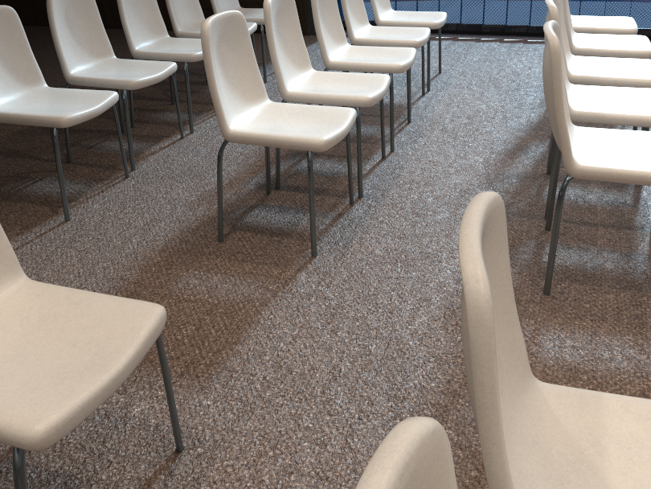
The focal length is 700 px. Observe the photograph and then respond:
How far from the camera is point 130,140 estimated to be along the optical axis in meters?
3.58

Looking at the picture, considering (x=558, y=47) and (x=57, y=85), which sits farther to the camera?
(x=57, y=85)

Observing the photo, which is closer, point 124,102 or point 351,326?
point 351,326

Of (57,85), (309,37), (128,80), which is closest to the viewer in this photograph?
(128,80)

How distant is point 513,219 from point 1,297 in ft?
6.90

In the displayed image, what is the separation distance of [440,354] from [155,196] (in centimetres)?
169

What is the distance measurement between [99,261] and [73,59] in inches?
56.3

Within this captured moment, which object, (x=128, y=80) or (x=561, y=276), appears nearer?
(x=561, y=276)

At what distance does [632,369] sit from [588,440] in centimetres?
100

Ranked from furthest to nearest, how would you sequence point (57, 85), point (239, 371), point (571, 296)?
point (57, 85)
point (571, 296)
point (239, 371)

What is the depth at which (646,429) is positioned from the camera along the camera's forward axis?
1298mm

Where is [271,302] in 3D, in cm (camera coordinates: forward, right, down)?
(253, -19, 20)

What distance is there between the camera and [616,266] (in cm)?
270

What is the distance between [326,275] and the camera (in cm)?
268

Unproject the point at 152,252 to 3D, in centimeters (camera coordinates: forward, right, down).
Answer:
(287, -70, 3)

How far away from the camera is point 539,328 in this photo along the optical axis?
2.37 meters

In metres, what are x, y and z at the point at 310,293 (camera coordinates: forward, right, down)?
(2.57, -0.05, 0.17)

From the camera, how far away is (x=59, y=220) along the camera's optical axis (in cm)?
314

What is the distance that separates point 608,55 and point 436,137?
1.03 meters

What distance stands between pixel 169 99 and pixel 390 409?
133 inches

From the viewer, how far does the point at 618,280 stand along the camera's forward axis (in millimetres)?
2615

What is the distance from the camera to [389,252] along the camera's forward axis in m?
2.82

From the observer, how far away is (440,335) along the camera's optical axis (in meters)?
2.34
